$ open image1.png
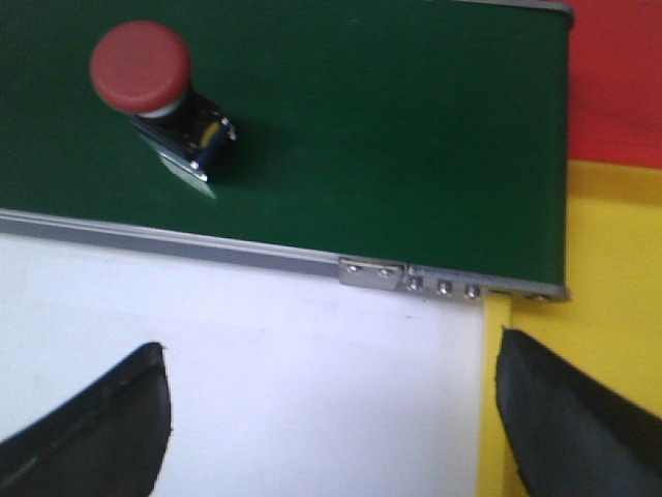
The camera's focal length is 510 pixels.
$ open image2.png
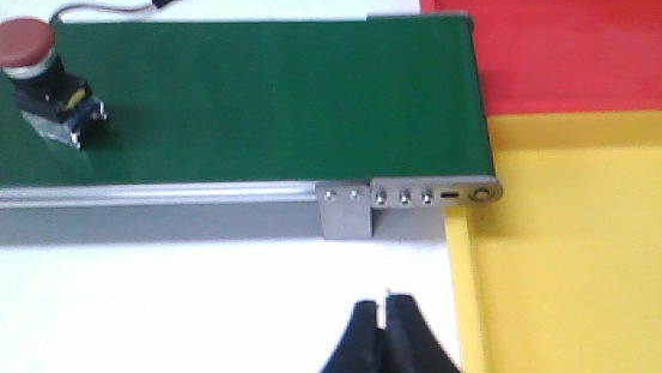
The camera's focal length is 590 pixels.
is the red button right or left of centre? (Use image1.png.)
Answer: left
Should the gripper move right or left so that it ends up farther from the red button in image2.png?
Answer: right
